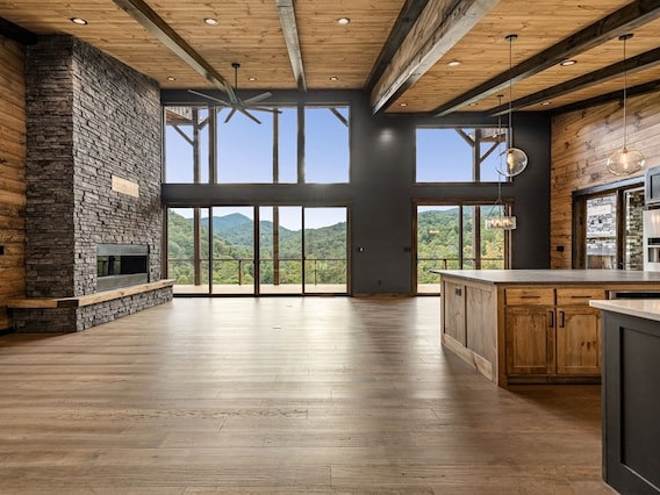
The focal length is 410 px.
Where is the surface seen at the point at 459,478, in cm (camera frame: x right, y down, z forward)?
(65, 117, 209)

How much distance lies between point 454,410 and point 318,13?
16.6ft

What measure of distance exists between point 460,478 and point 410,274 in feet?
23.9

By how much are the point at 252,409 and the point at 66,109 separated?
522 cm

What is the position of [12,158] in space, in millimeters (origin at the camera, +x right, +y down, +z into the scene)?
(-4293, -1200, 5345)

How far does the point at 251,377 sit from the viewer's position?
360 centimetres

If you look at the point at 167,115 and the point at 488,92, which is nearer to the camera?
the point at 488,92

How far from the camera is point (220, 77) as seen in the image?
710 cm

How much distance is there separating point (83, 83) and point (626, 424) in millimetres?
7166

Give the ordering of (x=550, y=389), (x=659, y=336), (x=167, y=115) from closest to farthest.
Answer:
(x=659, y=336) < (x=550, y=389) < (x=167, y=115)

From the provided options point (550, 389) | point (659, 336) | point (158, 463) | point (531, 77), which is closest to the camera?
point (659, 336)

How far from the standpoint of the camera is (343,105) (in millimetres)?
9142

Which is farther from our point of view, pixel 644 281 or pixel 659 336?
pixel 644 281

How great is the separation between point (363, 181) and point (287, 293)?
3080mm

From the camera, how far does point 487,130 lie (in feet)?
32.3

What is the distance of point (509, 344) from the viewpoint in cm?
353

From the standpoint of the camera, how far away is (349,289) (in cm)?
927

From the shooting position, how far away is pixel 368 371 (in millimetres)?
3792

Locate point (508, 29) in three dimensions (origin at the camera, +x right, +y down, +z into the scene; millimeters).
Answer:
(2234, -2737, 5210)

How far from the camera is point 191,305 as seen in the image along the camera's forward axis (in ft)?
26.2

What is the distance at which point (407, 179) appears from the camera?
369 inches

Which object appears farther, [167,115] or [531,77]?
[167,115]

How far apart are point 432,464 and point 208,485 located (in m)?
1.17
